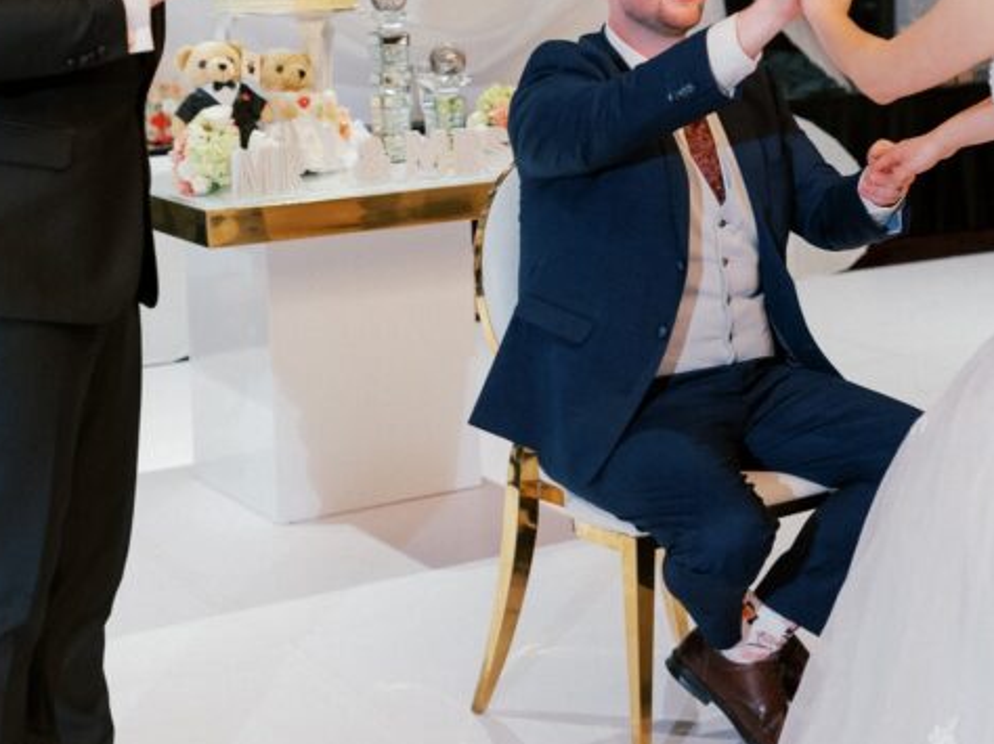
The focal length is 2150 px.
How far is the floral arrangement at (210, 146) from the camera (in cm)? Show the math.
Edge pixels: (205, 108), (204, 197)
Real span ≈ 18.5 cm
Span in the image = √((205 − 204)² + (197 − 108)²) = 89 px
Distance = focal length × real span / span in the image = 2150 × 18.5 / 89 = 446.9 cm
